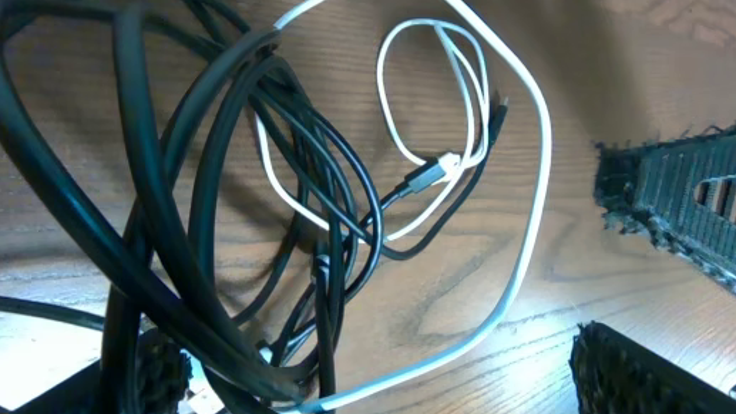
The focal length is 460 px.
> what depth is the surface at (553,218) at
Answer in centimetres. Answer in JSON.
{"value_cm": 35.5}
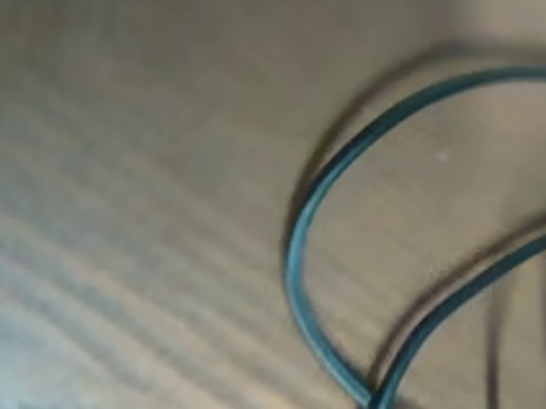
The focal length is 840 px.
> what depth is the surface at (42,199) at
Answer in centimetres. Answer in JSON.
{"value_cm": 19.9}
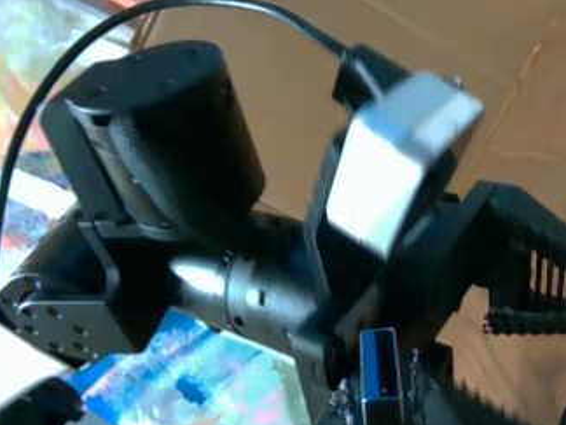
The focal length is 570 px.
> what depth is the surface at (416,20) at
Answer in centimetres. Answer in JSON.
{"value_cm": 94.4}
